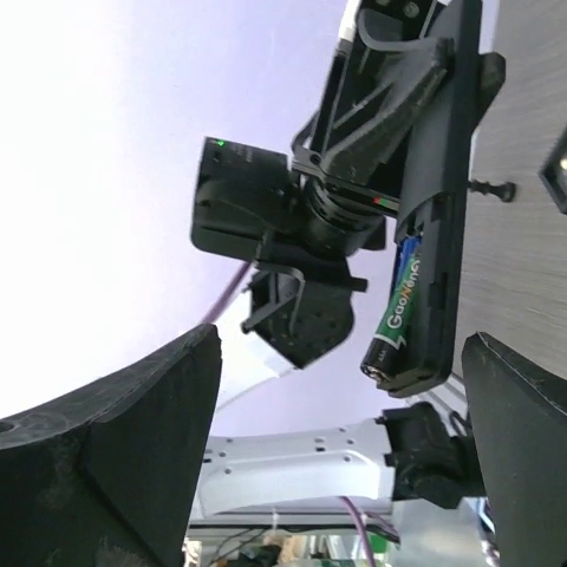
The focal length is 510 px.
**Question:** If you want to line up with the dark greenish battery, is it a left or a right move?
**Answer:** Right

